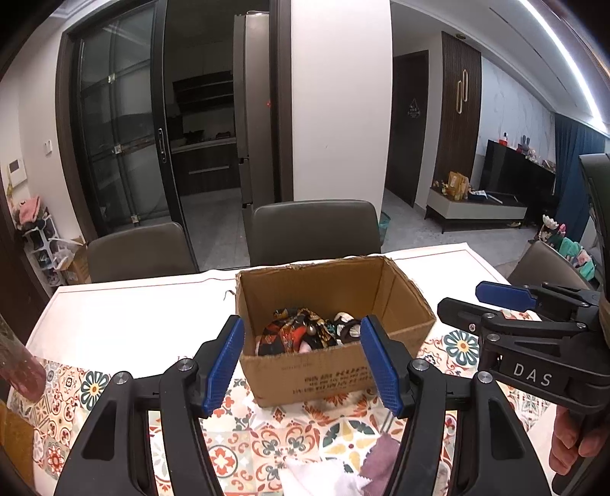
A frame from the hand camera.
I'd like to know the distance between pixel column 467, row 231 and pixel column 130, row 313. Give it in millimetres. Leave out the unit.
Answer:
3069
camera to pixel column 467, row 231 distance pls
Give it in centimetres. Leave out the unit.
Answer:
230
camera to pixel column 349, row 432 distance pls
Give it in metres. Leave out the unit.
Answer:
0.26
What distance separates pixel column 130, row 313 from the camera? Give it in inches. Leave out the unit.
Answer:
17
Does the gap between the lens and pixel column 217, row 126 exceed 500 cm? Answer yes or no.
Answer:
no
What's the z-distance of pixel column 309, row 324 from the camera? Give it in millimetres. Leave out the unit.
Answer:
332
